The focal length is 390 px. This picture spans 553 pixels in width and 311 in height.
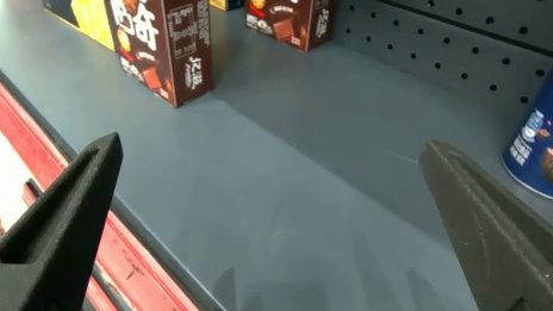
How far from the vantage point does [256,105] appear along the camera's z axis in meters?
0.34

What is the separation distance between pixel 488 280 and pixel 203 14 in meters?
0.27

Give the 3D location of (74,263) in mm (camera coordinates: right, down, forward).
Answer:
(-45, 24, 85)

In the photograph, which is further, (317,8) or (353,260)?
(317,8)

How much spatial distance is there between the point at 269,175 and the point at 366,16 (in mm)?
215

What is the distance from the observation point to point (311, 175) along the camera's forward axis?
0.29 m

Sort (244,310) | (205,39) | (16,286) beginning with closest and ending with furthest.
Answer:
(16,286) → (244,310) → (205,39)

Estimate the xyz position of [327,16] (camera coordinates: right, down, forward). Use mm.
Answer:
(52, -144, 413)

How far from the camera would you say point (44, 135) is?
0.984ft

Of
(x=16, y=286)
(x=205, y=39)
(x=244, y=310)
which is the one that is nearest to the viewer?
(x=16, y=286)

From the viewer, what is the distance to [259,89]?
0.36 m

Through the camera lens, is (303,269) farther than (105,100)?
No

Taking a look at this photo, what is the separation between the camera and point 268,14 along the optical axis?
42.2 centimetres

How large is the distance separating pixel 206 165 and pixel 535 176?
0.23 metres

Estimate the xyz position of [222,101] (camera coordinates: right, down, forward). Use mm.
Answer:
(-48, -47, 346)

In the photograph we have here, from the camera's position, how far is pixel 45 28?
0.43 metres

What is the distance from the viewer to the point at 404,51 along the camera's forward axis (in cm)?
39.4

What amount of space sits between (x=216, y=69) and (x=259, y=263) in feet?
0.71

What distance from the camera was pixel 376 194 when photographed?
279mm

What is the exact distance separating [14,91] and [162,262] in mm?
248

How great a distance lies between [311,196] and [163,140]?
12.4 centimetres

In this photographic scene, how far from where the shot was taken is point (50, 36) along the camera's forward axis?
0.42m

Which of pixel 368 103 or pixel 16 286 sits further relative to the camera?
pixel 368 103
